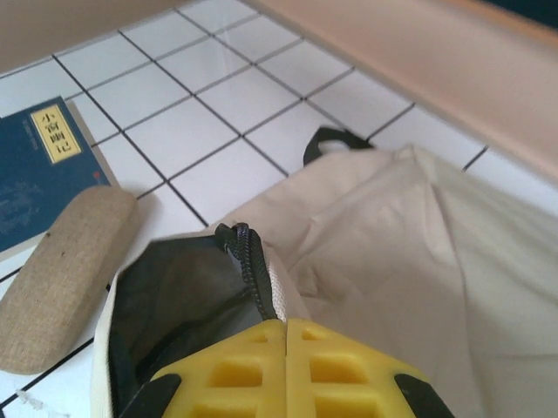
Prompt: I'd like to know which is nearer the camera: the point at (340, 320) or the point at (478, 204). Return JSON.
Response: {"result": "point at (340, 320)"}

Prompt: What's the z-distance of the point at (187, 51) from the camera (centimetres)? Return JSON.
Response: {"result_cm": 49.1}

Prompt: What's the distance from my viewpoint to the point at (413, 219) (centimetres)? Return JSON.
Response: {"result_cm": 30.1}

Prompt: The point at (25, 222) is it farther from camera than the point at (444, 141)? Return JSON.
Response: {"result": false}

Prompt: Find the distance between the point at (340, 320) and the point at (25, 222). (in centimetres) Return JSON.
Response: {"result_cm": 29.8}

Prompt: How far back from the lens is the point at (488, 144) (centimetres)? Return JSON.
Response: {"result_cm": 39.6}

